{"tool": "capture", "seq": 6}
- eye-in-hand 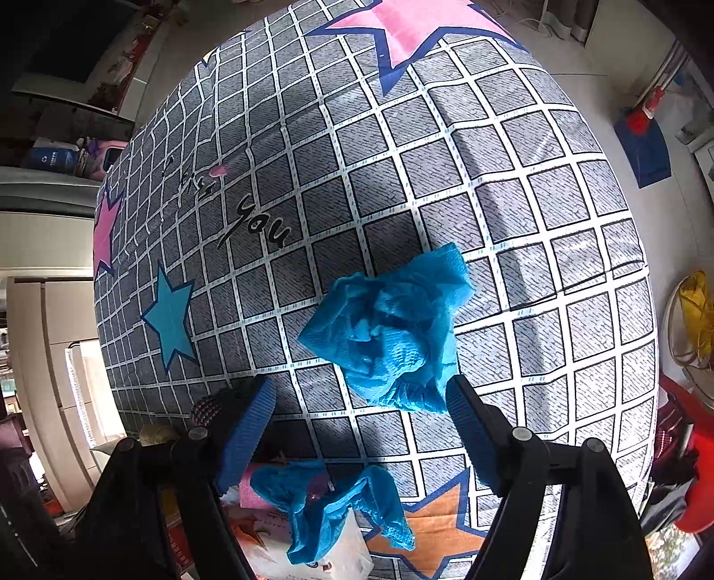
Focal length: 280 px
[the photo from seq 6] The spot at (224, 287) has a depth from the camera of 22.7 cm.
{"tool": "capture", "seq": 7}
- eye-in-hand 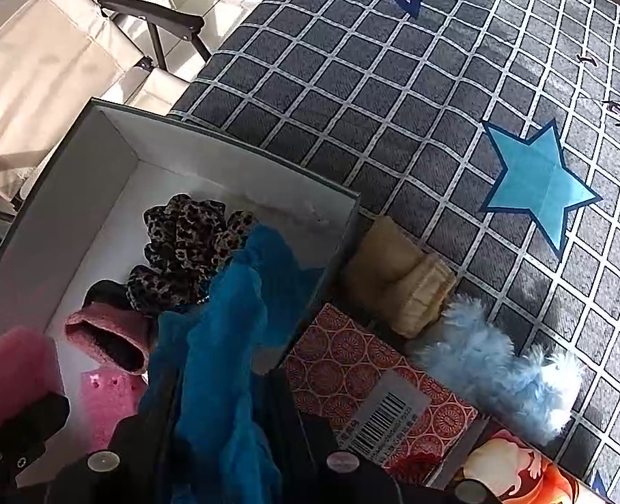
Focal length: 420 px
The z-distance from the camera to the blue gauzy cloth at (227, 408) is 8.6 cm.
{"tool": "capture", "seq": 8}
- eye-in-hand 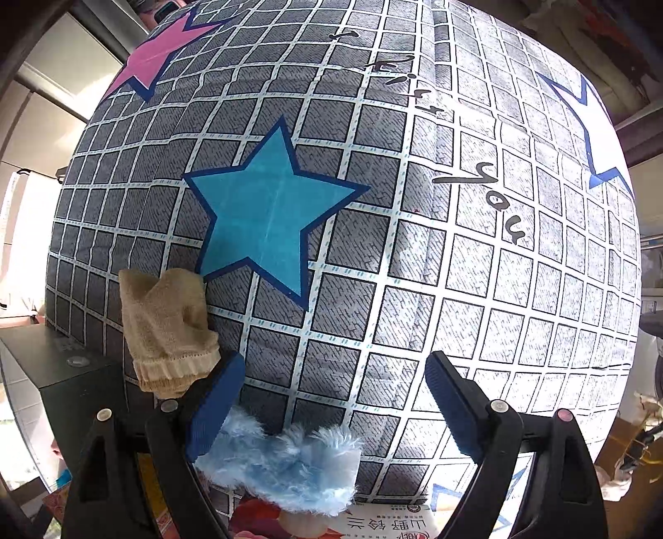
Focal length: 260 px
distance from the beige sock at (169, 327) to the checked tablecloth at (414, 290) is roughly 15.9 cm
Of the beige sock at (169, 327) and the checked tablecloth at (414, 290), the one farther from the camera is the checked tablecloth.
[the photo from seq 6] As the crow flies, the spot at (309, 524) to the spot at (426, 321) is 16.2 cm.
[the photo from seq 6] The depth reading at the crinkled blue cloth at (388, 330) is 12.9 cm.
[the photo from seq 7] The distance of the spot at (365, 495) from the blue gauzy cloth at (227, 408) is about 3.6 cm.
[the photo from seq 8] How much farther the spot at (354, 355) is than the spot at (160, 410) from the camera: 10.4 cm.
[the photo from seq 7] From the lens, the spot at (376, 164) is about 34.9 cm away.
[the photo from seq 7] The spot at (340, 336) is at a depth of 16.3 cm.
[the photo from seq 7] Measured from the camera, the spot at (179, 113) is 36.8 cm away.
